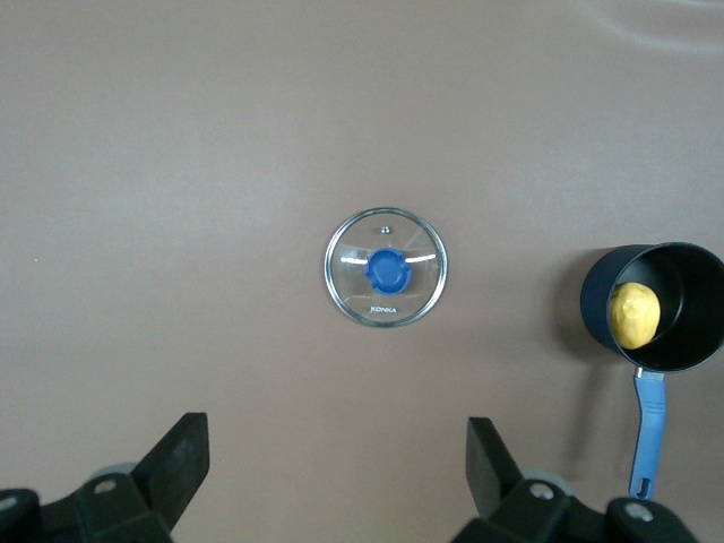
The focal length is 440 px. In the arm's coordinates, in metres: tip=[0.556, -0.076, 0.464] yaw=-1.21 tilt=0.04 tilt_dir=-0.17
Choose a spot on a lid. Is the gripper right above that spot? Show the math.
Lid: pixel (385, 267)
Going straight down, the gripper lands at: (353, 301)
Offset right in the image ≈ 0.042 m
Offset up in the image ≈ 0.050 m
Image right, in the arm's axes = (cos(yaw), sin(yaw)) = (cos(-1.21), sin(-1.21)) = (0.353, -0.936)
Image up, in the arm's axes = (-sin(yaw), cos(yaw)) = (0.936, 0.353)
Move = offset right × image right + offset up × image up = 0.042 × (0.353, -0.936) + 0.050 × (0.936, 0.353) = (0.062, -0.022) m
Target = tip + move = (0.556, -0.076) + (0.062, -0.022) = (0.618, -0.098) m
Distance to move = √(0.062² + (-0.022)²) = 0.066 m
Lined up (within 0.02 m)? 0.066 ≥ 0.02, so no
